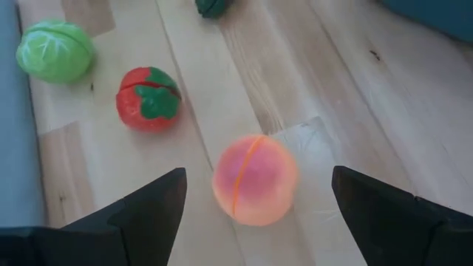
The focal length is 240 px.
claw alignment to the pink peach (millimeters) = left: 1, down: 12
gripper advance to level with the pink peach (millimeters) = 14
